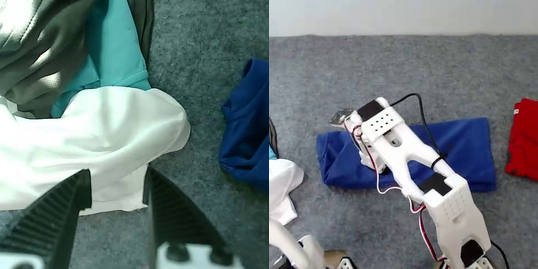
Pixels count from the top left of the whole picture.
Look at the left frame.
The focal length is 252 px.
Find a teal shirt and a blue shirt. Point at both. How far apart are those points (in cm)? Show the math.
Teal shirt: at (115, 51), depth ≈ 22.7 cm
Blue shirt: at (257, 128), depth ≈ 22.7 cm
Gap in the image plane ≈ 14.5 cm
Depth gap = 22.7 − 22.7 = 0.0 cm
Straight-line distance = √(gap in the image plane² + depth gap²) = √(14.5² + 0.0²) = 14.5 cm
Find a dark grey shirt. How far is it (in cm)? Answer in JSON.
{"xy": [27, 40], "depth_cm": 16.9}
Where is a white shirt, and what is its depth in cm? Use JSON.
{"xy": [66, 134], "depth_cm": 19.0}
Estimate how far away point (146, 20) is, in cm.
24.9
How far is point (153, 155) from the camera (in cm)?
22.5
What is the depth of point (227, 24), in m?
0.246
